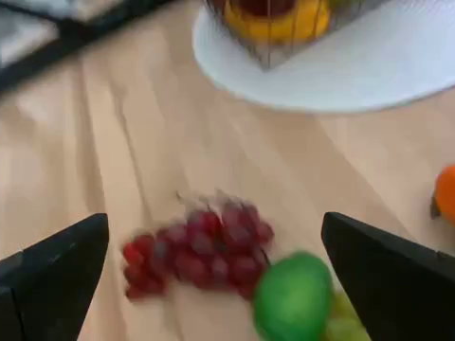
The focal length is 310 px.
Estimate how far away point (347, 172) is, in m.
0.265
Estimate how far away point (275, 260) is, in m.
0.247
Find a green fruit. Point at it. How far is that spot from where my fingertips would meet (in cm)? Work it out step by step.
Where the fingertips would meet: at (215, 224), depth ≈ 10.9 cm
Green fruit: at (292, 299), depth ≈ 18.7 cm
Ahead = object depth − fingertip depth = 18.7 − 10.9 = 7.8 cm
Right of the fingertips ≈ 5.5 cm
Down from the fingertips ≈ 6.0 cm
Total distance = √(ahead² + right² + down²) = √(7.8² + 5.5² + 6.0²) = 11.3 cm
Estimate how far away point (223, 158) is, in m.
0.316
